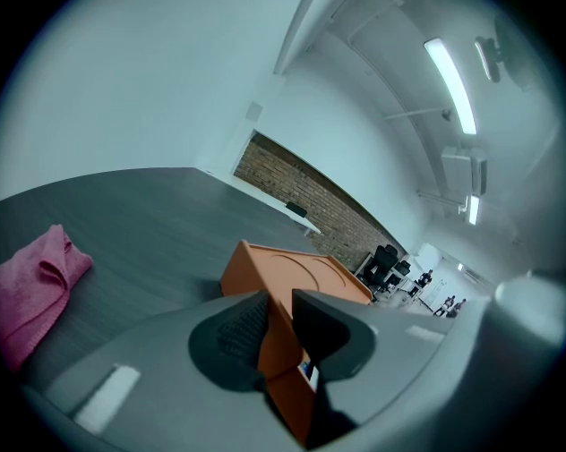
Of the pair pixel x=383, y=286 and pixel x=289, y=187, the one farther out is pixel x=383, y=286.
Measured from the camera, pixel x=280, y=107 is 4 ft away.
The actual distance between pixel x=383, y=286 and pixel x=337, y=281 is close to 9 ft.
For pixel x=337, y=281 versus pixel x=350, y=167, the deeper object is pixel x=350, y=167.
